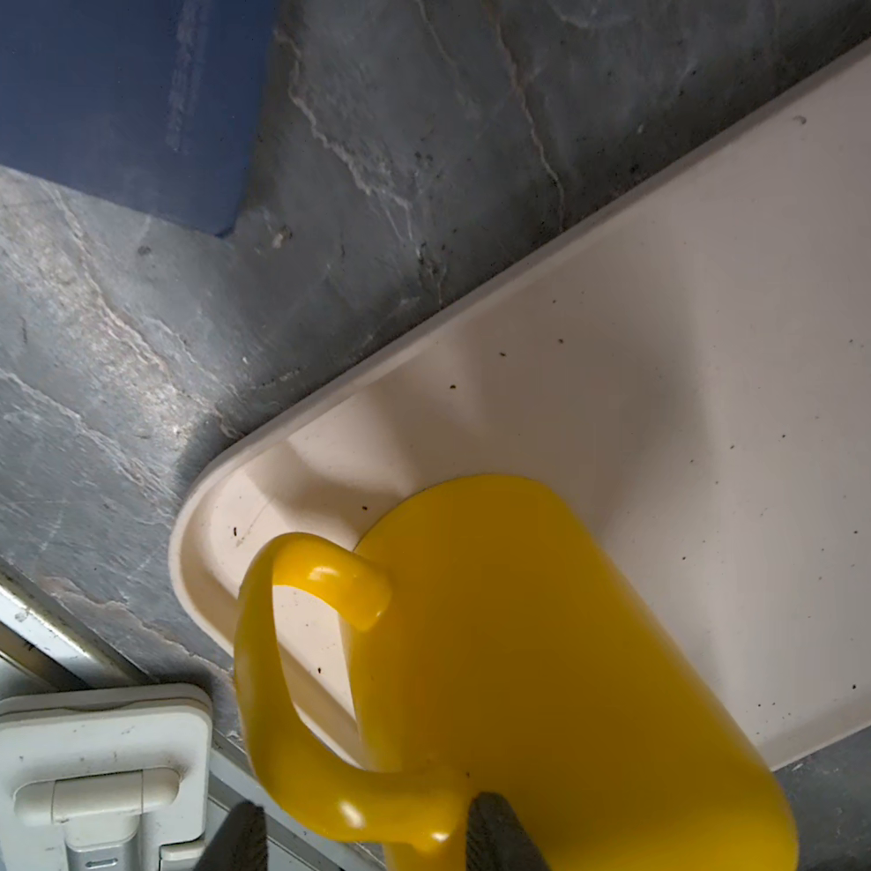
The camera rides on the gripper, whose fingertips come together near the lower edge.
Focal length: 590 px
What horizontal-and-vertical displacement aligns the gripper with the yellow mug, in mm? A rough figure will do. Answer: right 31 / up 6
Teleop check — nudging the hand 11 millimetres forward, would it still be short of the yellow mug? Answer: Yes
